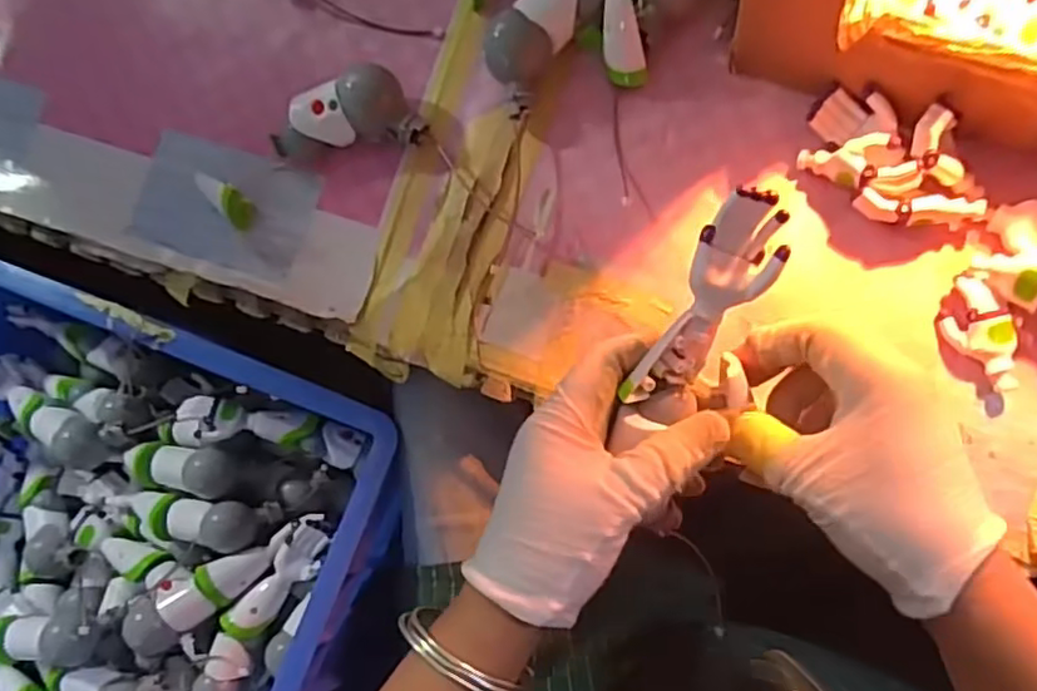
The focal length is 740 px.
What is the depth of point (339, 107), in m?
0.394
